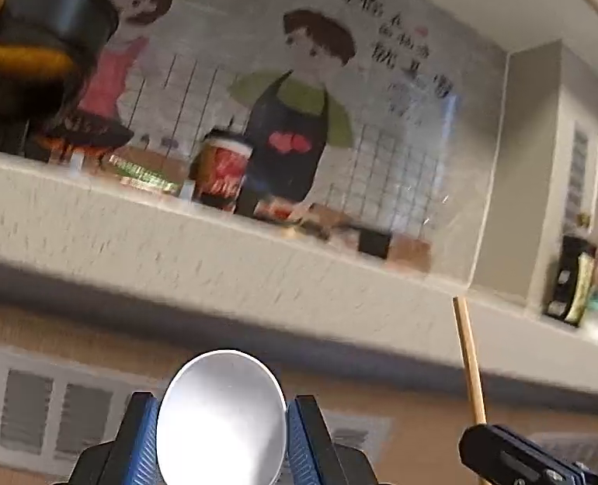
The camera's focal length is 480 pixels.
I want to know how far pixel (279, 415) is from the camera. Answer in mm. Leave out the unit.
126
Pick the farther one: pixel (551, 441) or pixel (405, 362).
pixel (551, 441)
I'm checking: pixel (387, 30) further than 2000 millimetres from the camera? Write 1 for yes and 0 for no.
0
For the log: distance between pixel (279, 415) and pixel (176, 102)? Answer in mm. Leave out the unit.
781
